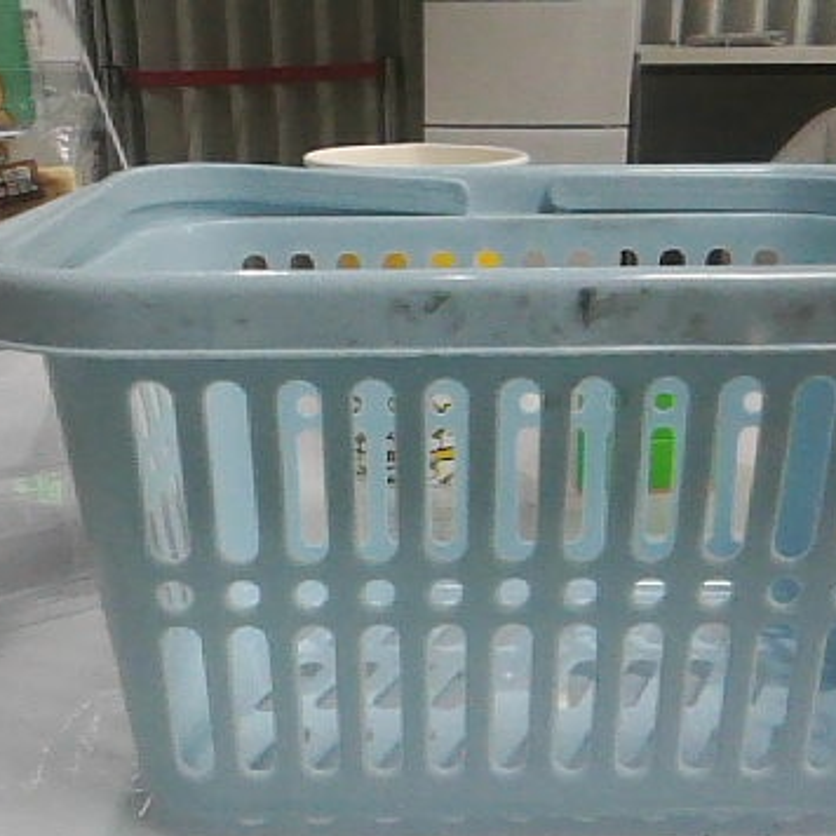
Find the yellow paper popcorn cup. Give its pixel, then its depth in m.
(360, 158), 0.668 m
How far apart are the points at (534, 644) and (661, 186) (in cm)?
23.2
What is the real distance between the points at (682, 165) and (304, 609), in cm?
26.3
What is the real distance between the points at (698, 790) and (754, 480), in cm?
10.5
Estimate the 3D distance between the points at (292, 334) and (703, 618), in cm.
14.1
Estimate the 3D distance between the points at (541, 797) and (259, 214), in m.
0.27
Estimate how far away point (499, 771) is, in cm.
35.5
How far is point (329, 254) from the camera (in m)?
0.47
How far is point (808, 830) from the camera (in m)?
0.37
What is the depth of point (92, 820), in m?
0.38
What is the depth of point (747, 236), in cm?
47.3
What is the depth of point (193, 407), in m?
0.30
